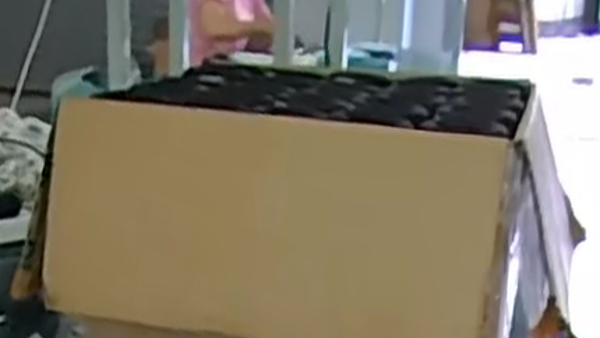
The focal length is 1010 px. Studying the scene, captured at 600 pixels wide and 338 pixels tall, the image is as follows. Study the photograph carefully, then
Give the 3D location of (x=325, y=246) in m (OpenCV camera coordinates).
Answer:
(0.019, 0.059, 0.759)

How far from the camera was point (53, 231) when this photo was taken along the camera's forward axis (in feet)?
2.627

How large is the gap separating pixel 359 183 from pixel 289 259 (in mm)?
86

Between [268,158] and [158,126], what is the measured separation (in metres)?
0.094

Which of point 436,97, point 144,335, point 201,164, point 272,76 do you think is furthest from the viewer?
point 272,76

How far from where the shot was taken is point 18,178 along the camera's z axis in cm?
137.8

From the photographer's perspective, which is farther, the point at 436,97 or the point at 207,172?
the point at 436,97

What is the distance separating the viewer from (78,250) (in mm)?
805

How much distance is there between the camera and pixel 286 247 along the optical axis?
762 mm

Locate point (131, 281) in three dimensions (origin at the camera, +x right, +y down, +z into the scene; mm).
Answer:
(-136, 91, 807)

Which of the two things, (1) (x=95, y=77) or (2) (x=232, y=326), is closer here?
(2) (x=232, y=326)

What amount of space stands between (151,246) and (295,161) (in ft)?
0.460

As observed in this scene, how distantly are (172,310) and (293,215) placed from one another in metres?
0.143

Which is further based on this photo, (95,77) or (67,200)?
(95,77)

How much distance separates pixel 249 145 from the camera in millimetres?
741

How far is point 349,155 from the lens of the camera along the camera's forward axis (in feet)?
2.393

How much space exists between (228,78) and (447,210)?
332mm

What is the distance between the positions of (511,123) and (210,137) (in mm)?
293

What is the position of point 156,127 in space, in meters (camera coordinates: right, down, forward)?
(-0.109, -0.031, 0.770)

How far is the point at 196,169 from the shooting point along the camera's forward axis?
0.759 m

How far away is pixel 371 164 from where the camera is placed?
2.389ft

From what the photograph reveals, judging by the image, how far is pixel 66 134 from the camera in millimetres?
820

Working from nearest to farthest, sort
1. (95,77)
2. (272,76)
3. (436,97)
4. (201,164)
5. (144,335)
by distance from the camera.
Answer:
1. (201,164)
2. (144,335)
3. (436,97)
4. (272,76)
5. (95,77)
